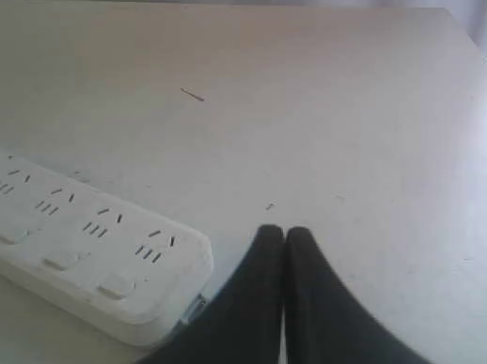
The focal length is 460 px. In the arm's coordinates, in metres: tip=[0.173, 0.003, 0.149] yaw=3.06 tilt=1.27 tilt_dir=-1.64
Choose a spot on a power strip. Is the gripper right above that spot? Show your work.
Power strip: pixel (119, 265)
Going straight down, the gripper lands: below the picture
Offset right in the picture ~ -0.085 m
Offset up in the picture ~ 0.072 m
Picture right, in the arm's axes = (cos(yaw), sin(yaw)) = (cos(3.06), sin(3.06)) = (-0.997, 0.082)
Picture up, in the arm's axes = (-sin(yaw), cos(yaw)) = (-0.082, -0.997)
Move = offset right * picture right + offset up * picture up = -0.085 * (-0.997, 0.082) + 0.072 * (-0.082, -0.997) = (0.079, -0.079) m
New position = tip + move = (0.173, 0.003) + (0.079, -0.079) = (0.252, -0.076) m
Length of the move = sqrt(0.079**2 + (-0.079)**2) = 0.112 m
Lined up (within 0.02 m)? 0.112 >= 0.02, so no
